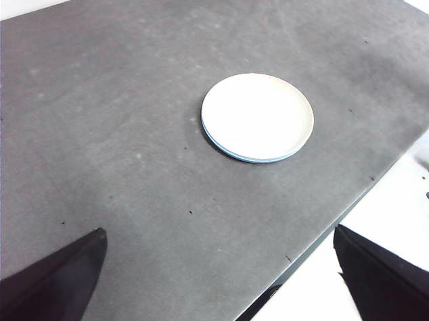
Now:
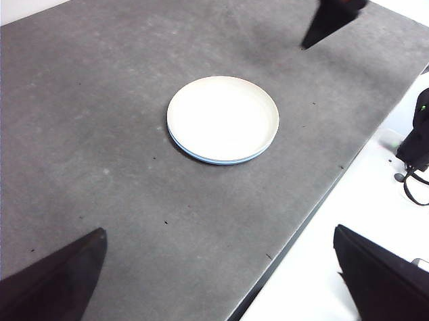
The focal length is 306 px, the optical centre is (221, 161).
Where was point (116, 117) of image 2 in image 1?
[153, 105]
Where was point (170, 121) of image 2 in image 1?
[204, 113]
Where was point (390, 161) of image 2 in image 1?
[423, 178]
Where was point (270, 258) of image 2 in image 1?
[289, 260]
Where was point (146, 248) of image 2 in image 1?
[169, 234]
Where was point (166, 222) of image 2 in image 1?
[190, 212]
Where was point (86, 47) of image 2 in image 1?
[130, 33]
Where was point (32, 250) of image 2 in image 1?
[63, 222]
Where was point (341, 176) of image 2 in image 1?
[370, 187]
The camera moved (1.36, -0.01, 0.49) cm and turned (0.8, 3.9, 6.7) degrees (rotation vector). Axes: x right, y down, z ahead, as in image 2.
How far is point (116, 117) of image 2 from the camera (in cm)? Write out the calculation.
Match in image 1: (153, 105)
Lens distortion: small
With the camera's turn undone = (153, 105) rotated by (-0.8, -3.9, -6.7) degrees = (125, 118)
Disparity in x = 125 − 116 = 9 px, too small to triangulate
Depth ≈ 57.1 cm
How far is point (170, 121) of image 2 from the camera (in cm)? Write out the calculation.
Match in image 1: (204, 113)
Lens distortion: small
With the camera's turn undone = (204, 113) rotated by (-0.8, -3.9, -6.7) degrees = (178, 121)
Disparity in x = 178 − 170 = 8 px, too small to triangulate
Depth ≈ 54.5 cm
